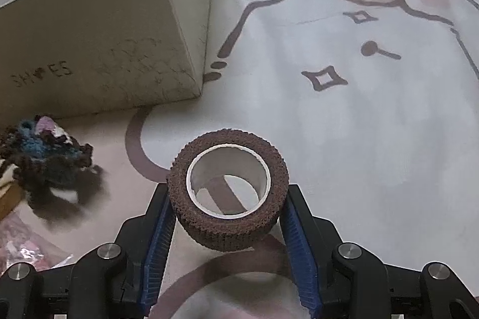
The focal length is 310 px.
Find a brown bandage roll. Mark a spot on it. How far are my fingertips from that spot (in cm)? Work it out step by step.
Where the fingertips would meet: at (231, 198), depth ≈ 12.9 cm
Brown bandage roll: at (227, 152), depth ≈ 11.8 cm
Forward = object depth - fingertip depth = 11.8 - 12.9 = -1.1 cm
Right of the fingertips ≈ -0.2 cm
Down from the fingertips ≈ -2.1 cm
Total distance = √(forward² + right² + down²) = √((-1.1)² + (-0.2)² + (-2.1)²) = 2.4 cm
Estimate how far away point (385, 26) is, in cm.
25.0
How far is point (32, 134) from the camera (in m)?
0.18
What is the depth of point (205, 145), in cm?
11.7
